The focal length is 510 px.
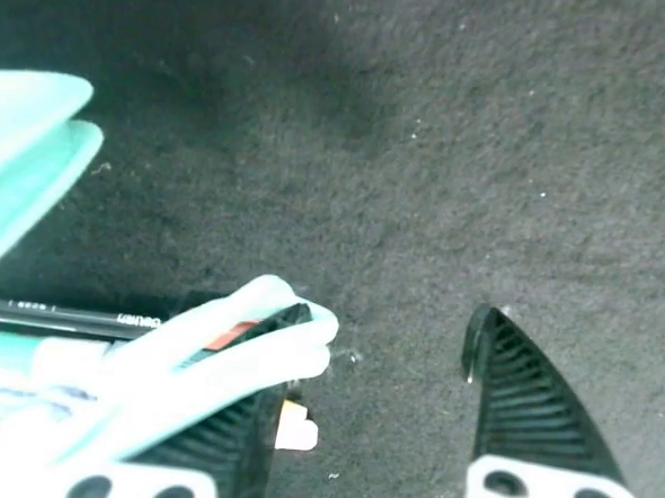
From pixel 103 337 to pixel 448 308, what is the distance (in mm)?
133

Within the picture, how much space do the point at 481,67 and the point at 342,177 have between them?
2.16 inches

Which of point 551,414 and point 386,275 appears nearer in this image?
point 551,414

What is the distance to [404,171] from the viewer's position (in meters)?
0.171

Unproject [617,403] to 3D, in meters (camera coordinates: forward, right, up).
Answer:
(0.209, 0.115, -0.063)

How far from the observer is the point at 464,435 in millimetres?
221

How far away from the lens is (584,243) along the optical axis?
17.9 centimetres

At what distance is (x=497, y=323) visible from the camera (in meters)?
0.125

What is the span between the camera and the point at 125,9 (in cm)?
15.3

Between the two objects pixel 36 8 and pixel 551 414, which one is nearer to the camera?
pixel 551 414

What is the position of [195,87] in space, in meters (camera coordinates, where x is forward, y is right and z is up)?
(0.162, -0.044, 0.052)

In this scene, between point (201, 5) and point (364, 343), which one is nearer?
point (201, 5)

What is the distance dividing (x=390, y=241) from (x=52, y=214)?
0.401 ft

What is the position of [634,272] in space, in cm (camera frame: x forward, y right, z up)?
(18.3, 10.7, -0.8)

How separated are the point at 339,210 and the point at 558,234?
0.076 metres

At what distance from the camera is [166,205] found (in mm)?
181

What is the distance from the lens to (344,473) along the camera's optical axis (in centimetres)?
23.6

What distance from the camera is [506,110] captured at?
16.0 centimetres

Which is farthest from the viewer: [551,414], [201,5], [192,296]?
[192,296]

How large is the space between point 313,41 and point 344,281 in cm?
8.4

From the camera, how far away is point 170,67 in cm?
16.0

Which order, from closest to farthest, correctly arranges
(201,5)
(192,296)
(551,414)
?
(551,414) < (201,5) < (192,296)

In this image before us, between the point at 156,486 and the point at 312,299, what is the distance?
4.82 inches
